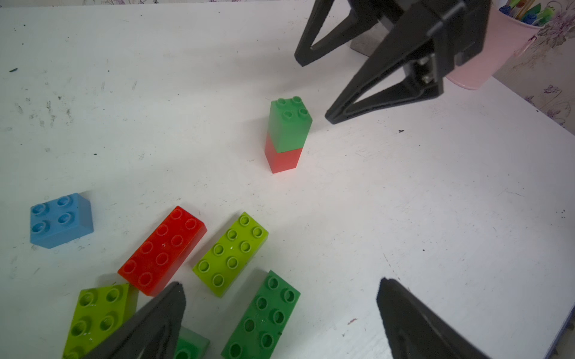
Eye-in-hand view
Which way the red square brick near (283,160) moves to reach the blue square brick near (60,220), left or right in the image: left.
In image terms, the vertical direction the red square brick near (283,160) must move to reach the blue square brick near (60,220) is down.
